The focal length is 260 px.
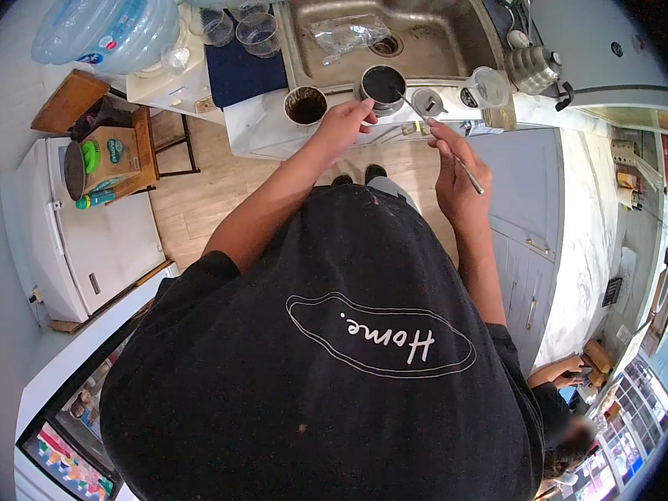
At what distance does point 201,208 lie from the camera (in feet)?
4.526

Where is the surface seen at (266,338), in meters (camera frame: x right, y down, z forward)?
(-0.076, 0.100, 0.271)

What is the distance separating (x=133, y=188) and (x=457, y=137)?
1309 mm

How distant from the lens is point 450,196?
28.9 cm

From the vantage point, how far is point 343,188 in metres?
0.385

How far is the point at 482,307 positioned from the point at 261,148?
516 millimetres

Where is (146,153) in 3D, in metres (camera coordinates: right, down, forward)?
(-0.798, -0.431, 0.832)

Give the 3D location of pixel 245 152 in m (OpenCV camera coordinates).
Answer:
(-0.192, -0.220, 0.517)

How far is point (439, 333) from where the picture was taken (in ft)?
0.619

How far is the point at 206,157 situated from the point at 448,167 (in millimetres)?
1411

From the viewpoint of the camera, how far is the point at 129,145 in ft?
2.575

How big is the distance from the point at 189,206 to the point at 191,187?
0.403 feet

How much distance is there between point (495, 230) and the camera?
1.007 m

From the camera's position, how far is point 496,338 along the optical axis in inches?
12.05

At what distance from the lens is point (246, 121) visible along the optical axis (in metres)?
0.491

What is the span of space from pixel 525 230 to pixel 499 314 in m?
0.733

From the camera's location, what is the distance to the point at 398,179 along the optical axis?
1.387m
